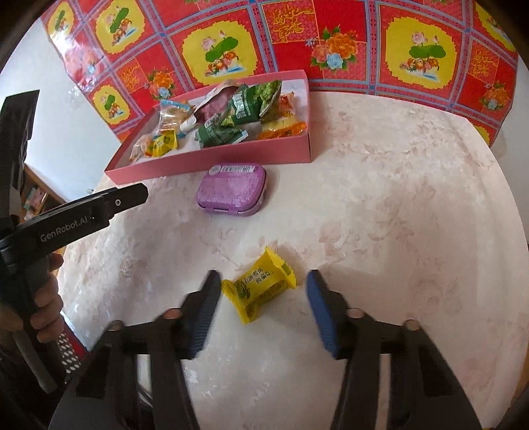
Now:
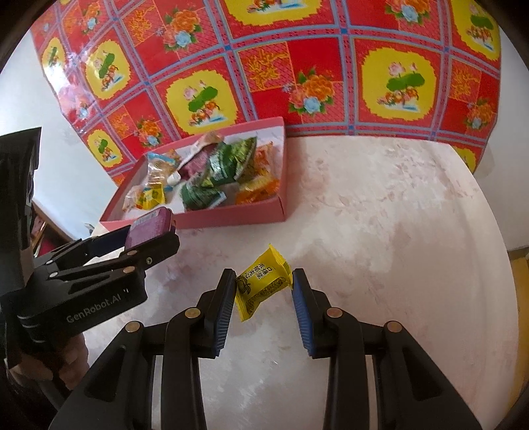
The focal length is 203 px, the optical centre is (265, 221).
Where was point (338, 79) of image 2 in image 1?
[362, 39]
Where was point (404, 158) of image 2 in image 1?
[425, 121]
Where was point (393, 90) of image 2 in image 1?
[415, 57]
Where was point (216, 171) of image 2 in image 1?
[238, 109]
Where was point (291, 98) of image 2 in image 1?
[314, 52]
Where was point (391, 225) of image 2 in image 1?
[416, 176]
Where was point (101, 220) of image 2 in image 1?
[107, 170]
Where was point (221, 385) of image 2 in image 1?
[239, 341]
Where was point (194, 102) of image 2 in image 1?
[212, 52]
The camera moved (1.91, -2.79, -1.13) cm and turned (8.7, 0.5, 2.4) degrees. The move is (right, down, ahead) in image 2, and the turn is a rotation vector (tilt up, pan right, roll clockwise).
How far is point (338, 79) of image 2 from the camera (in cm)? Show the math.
Match in image 1: (362, 39)
Lens distortion: too large to triangulate
Estimated depth ≈ 20.4 cm
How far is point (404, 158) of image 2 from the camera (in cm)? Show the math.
Match in image 1: (425, 121)
Lens distortion: too large to triangulate
Estimated depth ≈ 20.6 cm
